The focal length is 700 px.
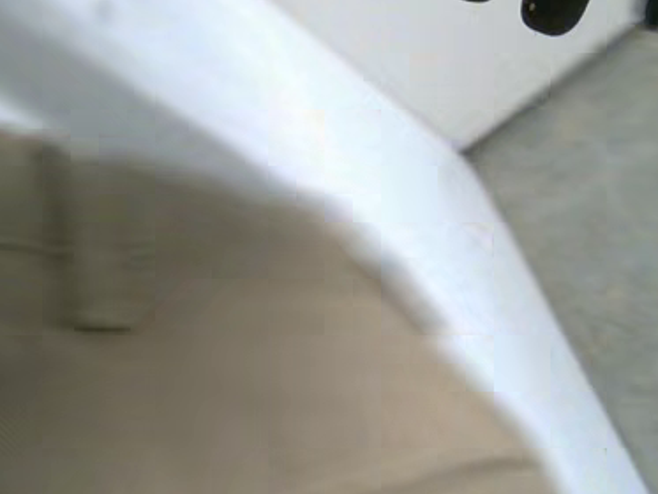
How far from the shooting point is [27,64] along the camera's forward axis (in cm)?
38.7

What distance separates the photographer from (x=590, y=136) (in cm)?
82.6

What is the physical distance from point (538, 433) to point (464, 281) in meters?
0.14

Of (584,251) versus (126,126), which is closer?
(126,126)

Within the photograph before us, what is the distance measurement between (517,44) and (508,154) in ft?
0.45

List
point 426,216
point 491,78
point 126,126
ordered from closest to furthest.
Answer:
point 126,126 → point 426,216 → point 491,78

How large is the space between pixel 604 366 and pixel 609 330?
36mm

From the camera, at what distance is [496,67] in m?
0.85

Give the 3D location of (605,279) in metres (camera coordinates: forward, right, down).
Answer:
(0.753, 0.285, 0.032)

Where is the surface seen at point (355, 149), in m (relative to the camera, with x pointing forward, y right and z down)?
(0.665, 0.024, -0.094)

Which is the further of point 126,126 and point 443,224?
point 443,224

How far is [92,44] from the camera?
45.0cm

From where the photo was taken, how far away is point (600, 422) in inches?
26.70

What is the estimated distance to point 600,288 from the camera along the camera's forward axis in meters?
0.76

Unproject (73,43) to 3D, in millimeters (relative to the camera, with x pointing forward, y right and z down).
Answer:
(435, -168, -134)

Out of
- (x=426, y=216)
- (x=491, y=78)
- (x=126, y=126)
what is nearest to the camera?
(x=126, y=126)

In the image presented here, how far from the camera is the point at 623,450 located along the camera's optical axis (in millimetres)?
679

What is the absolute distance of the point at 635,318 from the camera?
719 millimetres

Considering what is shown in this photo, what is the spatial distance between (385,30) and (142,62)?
0.39 m

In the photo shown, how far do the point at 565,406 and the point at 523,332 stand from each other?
7.5cm

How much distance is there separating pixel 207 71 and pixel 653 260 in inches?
19.03

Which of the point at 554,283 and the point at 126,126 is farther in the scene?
the point at 554,283

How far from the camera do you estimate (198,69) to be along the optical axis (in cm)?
53.7
